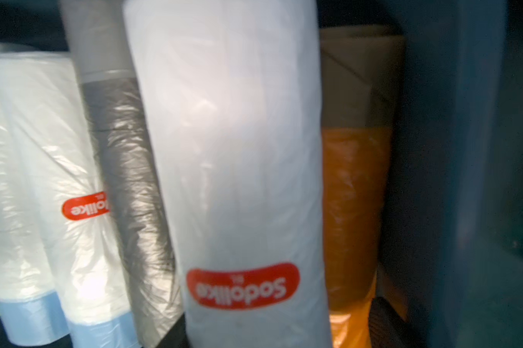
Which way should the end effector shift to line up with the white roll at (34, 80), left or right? left
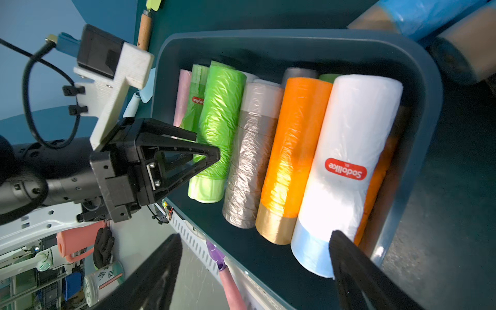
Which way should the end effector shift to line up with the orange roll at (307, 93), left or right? right
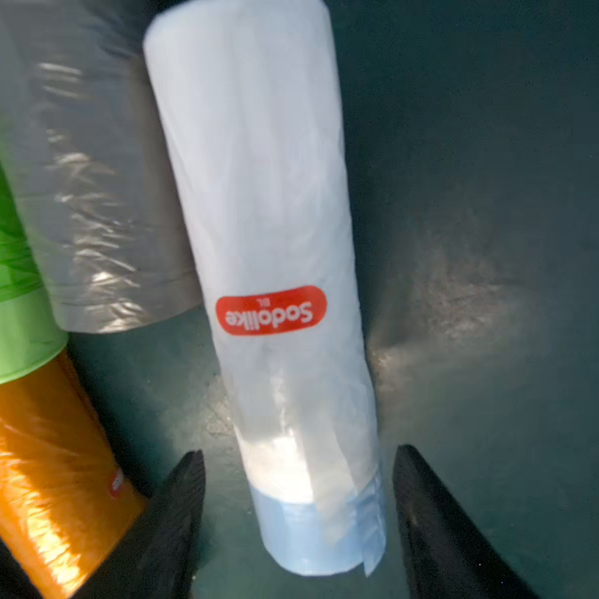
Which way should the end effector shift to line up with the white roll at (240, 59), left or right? left
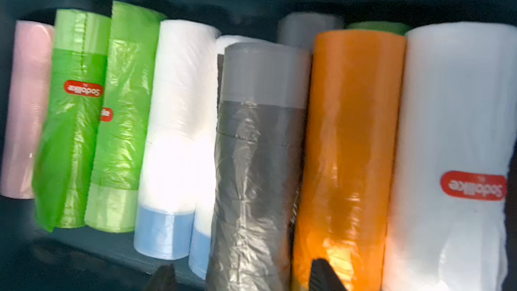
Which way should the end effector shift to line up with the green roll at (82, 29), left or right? left
